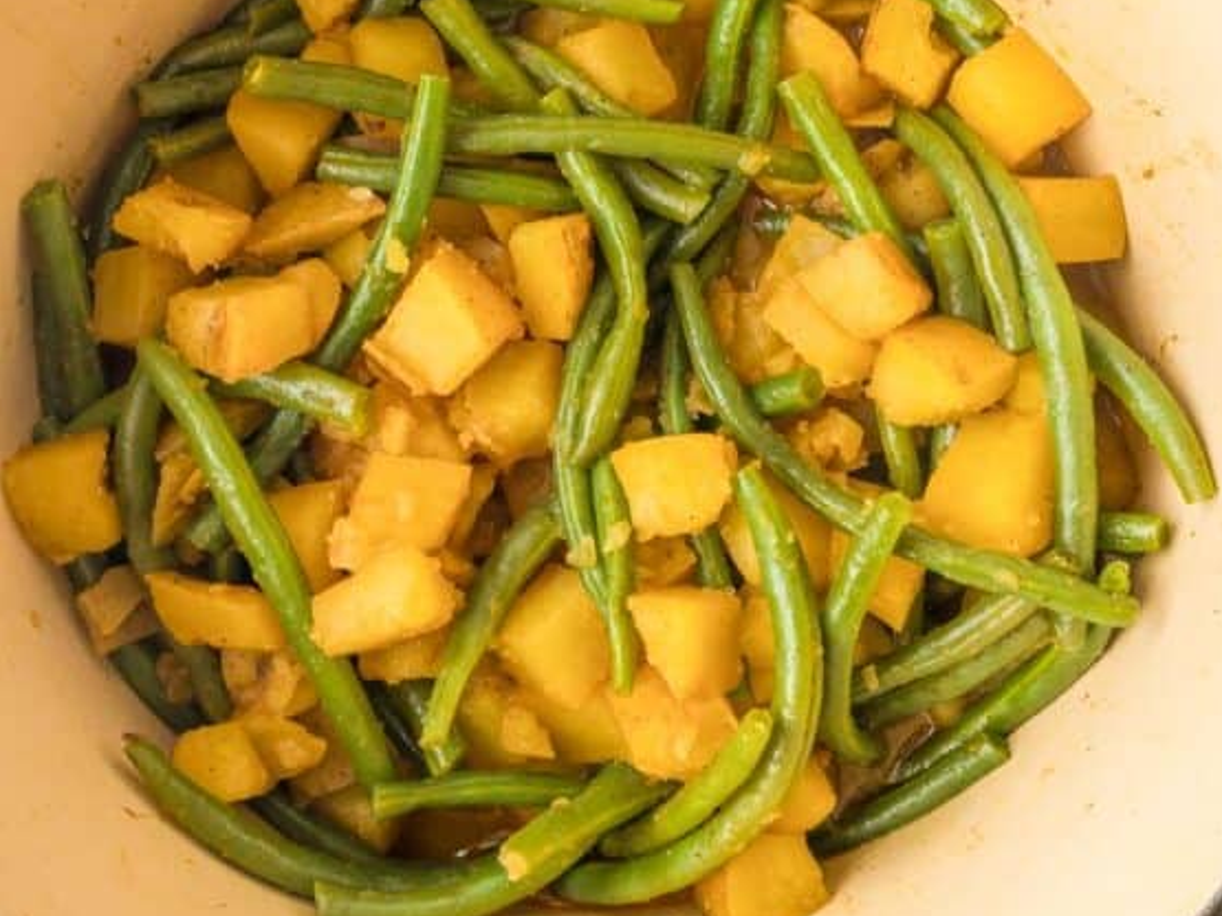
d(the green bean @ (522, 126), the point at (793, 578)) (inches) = 3.7
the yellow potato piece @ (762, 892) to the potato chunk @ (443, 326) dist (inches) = 4.6
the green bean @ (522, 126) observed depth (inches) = 23.0
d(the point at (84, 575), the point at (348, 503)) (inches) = 2.0
